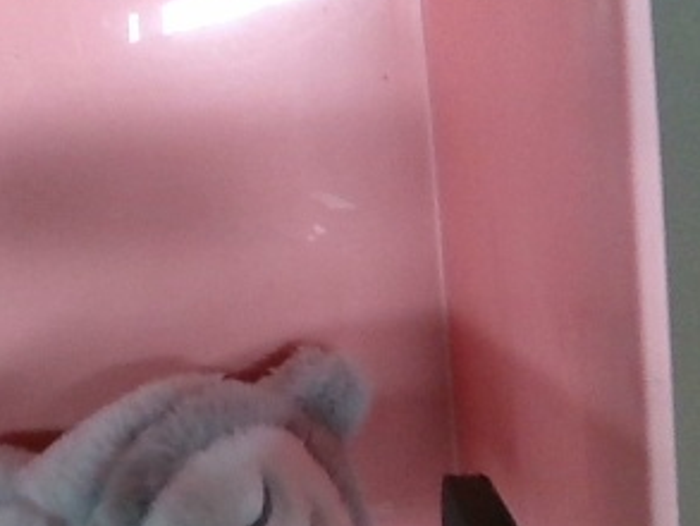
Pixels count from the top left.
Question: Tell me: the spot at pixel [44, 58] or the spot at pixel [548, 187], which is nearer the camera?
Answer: the spot at pixel [548, 187]

